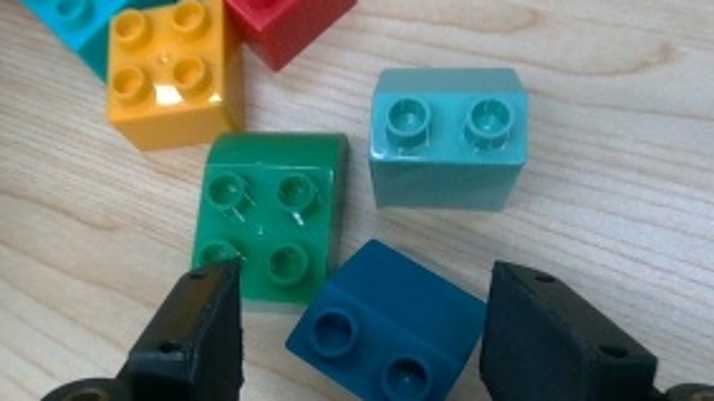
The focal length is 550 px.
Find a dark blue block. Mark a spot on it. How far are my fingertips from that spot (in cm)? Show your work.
Where the fingertips would meet: pixel (352, 311), depth ~ 11.2 cm
Dark blue block: pixel (387, 334), depth ~ 10.8 cm
Forward = object depth - fingertip depth = 10.8 - 11.2 = -0.4 cm
Right of the fingertips ~ 0.6 cm
Down from the fingertips ~ 0.4 cm
Distance = sqrt(forward**2 + right**2 + down**2) = sqrt((-0.4)**2 + 0.6**2 + 0.4**2) = 0.8 cm
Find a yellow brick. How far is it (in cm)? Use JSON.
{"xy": [175, 81], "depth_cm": 13.4}
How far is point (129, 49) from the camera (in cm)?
14.1
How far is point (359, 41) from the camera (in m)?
0.153
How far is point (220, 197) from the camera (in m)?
0.128
